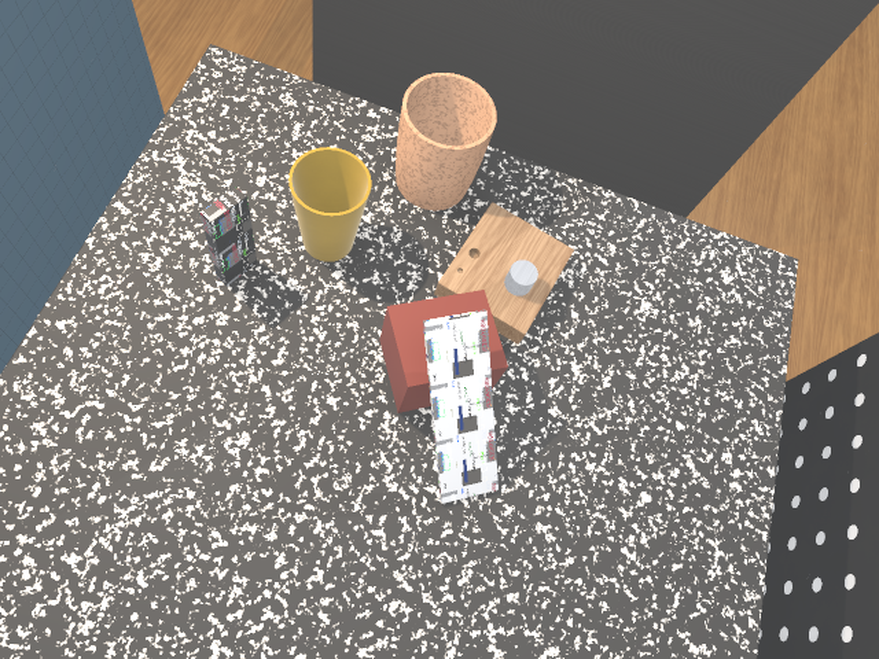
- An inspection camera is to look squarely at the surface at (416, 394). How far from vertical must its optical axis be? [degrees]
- 90 deg.
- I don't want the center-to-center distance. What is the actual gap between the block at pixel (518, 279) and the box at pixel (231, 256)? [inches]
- 7 inches.
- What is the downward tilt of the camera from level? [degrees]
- 65 deg.
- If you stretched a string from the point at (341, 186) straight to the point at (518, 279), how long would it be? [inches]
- 8 inches.
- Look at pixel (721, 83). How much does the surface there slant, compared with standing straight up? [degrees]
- 0 deg.
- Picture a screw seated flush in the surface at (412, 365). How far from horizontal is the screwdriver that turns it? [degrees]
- 90 deg.
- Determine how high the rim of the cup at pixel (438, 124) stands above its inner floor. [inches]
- 4 inches.
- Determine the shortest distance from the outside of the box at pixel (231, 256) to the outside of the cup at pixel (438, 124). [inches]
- 7 inches.
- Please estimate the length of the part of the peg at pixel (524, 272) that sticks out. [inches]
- 1 inch.
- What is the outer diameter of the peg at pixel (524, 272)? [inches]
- 1 inch.
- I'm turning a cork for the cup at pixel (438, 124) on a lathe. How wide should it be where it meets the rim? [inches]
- 3 inches.
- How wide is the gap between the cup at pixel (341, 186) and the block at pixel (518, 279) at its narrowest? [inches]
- 4 inches.
